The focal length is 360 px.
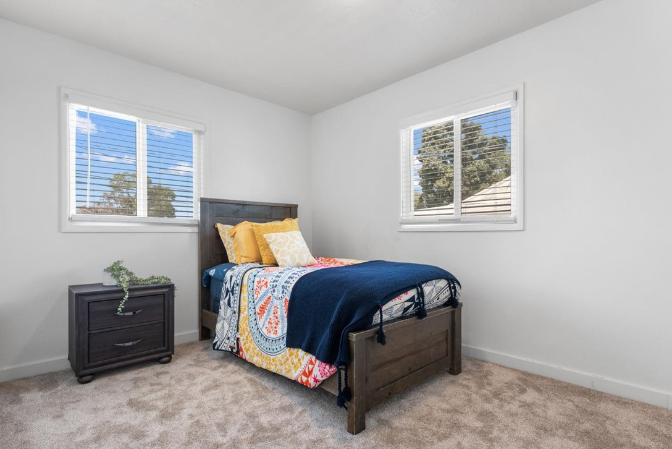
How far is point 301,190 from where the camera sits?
449 cm

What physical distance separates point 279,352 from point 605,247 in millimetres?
2257

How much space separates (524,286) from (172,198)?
3.14 m

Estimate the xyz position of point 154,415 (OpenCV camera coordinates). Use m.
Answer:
(-1.03, 1.08, 2.02)

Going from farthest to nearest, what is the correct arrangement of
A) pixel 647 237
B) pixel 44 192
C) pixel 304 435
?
1. pixel 44 192
2. pixel 647 237
3. pixel 304 435

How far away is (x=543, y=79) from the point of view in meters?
2.66

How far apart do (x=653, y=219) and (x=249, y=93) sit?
363 cm

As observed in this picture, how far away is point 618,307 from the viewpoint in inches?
91.2

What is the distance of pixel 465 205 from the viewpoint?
10.2 ft

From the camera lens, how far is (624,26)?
2312 millimetres

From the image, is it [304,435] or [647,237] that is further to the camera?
[647,237]

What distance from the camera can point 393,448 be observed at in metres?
1.72

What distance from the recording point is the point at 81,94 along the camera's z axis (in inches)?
112

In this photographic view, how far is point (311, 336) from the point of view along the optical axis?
6.74ft

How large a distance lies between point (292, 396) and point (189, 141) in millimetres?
2588

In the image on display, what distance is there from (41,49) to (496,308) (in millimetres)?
4037

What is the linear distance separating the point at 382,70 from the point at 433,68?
472 millimetres

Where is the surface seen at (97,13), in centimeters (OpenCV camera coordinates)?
(-165, -146, 249)

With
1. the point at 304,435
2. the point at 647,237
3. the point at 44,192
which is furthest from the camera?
the point at 44,192

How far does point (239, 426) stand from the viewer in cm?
191

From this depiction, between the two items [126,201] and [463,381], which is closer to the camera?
[463,381]

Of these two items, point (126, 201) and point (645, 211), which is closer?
point (645, 211)

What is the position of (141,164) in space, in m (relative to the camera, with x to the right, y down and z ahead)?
(-1.75, -0.54, 3.22)
